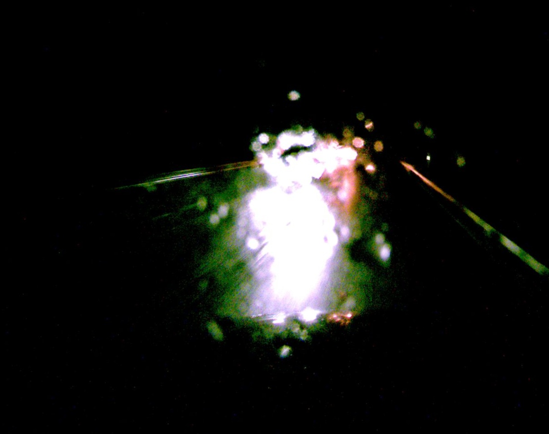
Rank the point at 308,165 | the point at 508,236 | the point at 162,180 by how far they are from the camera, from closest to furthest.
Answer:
the point at 508,236, the point at 162,180, the point at 308,165

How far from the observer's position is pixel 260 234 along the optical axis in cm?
785

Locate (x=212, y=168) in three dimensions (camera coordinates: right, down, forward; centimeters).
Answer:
(-225, -179, 1719)

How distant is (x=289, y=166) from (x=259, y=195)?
19.3 feet

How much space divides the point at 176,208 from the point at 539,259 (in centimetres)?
875

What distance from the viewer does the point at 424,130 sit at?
43370mm

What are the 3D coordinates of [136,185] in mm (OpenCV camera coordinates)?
(-3408, -826, 12132)

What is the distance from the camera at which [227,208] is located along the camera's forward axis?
11.4 m

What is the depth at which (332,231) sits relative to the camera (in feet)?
25.5

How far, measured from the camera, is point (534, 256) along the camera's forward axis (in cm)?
513

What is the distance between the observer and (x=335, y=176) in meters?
19.9

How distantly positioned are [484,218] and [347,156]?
3634 cm

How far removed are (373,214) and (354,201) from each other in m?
2.11

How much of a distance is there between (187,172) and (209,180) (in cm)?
177

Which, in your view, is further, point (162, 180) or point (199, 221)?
point (162, 180)

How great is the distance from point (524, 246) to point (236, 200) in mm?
8320

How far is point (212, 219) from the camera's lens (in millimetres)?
9767

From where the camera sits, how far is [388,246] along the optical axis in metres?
6.62

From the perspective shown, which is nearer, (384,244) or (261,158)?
(384,244)

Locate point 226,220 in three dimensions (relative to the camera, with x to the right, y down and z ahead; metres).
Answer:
(-0.96, 0.05, 9.65)

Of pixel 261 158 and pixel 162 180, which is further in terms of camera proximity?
pixel 261 158

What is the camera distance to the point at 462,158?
2245 centimetres

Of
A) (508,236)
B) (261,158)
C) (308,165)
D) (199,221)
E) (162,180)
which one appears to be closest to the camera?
(508,236)
